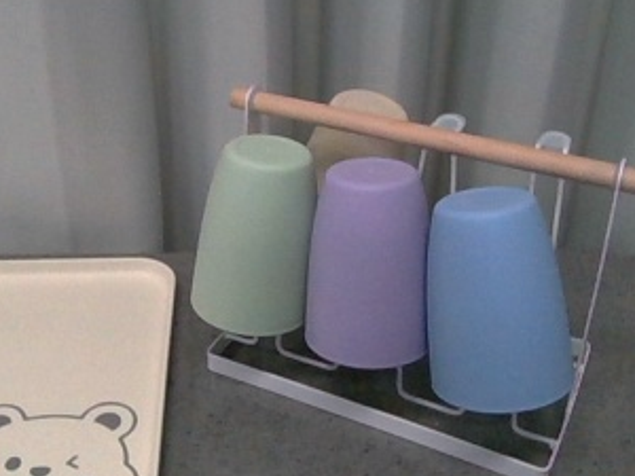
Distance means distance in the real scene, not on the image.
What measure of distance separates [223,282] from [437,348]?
133 millimetres

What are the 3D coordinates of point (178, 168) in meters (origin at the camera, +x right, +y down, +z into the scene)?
(-0.117, -0.059, 0.702)

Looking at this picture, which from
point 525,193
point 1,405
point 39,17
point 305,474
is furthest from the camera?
point 39,17

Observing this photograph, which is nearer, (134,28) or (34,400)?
(34,400)

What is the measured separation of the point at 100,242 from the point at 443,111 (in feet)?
1.011

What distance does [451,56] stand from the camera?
69.5 centimetres

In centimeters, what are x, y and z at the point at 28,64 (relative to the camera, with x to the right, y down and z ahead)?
(-21.3, -12.8, 60.5)

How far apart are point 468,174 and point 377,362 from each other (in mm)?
133

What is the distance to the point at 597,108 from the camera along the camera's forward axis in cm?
72.3

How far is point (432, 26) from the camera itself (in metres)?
0.661

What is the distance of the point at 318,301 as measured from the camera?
0.489 meters

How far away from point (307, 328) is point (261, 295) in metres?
0.034

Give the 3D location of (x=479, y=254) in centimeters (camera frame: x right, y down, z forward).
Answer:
(8.1, 0.9, 43.4)

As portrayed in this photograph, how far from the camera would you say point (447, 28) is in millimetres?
680

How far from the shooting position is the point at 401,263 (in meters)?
0.464

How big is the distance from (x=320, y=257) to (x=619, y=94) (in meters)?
0.358

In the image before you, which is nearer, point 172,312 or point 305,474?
point 305,474

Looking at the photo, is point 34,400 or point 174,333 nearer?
point 34,400

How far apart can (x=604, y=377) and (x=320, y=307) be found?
8.53 inches

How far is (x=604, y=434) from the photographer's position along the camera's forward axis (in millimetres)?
531

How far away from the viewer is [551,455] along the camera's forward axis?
1.618 feet

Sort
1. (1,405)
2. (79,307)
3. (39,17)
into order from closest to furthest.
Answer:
(1,405) < (39,17) < (79,307)

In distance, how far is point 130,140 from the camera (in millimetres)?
662
